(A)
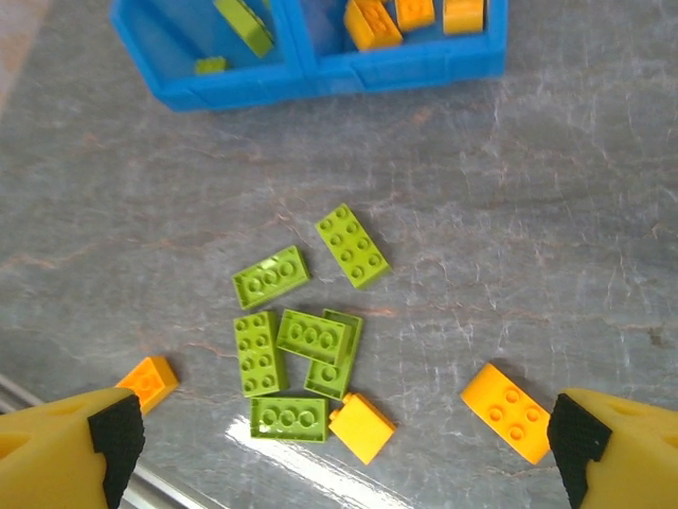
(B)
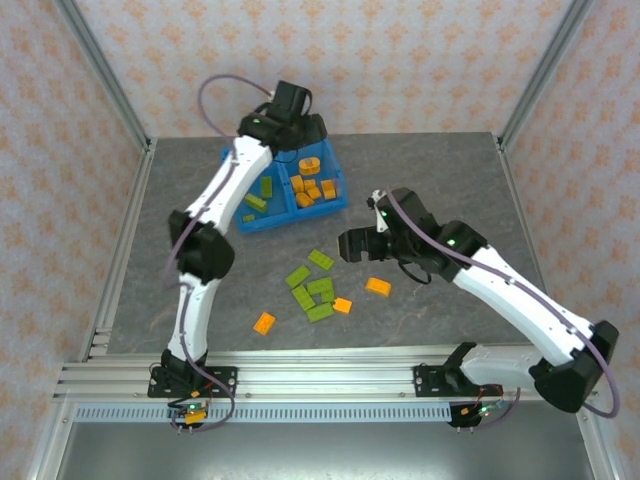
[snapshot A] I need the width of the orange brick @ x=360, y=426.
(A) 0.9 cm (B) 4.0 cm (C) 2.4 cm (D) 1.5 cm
B
